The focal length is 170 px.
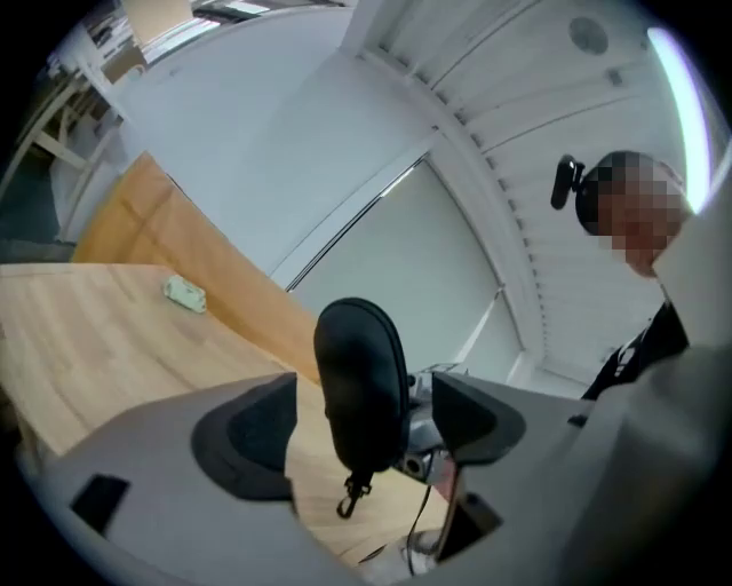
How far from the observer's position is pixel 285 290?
0.774m

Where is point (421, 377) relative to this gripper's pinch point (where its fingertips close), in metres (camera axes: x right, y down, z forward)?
(0.065, 0.064, 0.100)

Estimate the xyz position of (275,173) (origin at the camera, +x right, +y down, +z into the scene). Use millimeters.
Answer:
(-457, -583, 702)

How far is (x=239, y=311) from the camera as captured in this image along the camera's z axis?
0.643 metres

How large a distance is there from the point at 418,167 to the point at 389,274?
94.3 centimetres

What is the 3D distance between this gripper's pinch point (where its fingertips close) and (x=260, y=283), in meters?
0.751

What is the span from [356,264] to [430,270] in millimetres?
620

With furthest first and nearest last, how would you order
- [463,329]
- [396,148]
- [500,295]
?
[500,295] > [463,329] > [396,148]

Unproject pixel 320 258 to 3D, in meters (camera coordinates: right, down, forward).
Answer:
(-0.266, -0.185, 0.968)

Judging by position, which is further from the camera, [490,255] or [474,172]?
[490,255]

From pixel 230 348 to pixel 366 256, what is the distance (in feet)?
2.832

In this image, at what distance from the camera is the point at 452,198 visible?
1371mm

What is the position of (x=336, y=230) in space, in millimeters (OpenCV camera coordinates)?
(-151, -302, 839)

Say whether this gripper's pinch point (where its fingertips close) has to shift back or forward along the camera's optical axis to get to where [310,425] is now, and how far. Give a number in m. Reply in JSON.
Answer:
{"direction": "forward", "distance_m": 0.356}

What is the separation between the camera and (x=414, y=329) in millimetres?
1286

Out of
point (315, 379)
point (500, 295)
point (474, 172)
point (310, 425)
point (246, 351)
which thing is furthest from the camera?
point (500, 295)

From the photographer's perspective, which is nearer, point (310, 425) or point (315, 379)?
point (310, 425)

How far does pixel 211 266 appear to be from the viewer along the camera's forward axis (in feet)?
1.906

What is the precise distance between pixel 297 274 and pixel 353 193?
521mm

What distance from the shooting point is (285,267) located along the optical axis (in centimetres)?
75.7

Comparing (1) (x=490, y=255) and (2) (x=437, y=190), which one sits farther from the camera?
(1) (x=490, y=255)

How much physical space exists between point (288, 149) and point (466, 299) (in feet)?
5.887

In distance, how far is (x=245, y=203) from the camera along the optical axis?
664 mm

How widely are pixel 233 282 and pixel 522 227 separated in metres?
2.402

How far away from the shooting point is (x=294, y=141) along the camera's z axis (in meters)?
0.715

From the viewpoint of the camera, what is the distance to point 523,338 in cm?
217.5

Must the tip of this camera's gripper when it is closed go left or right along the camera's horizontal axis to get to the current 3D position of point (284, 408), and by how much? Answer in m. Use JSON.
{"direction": "left", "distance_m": 0.044}
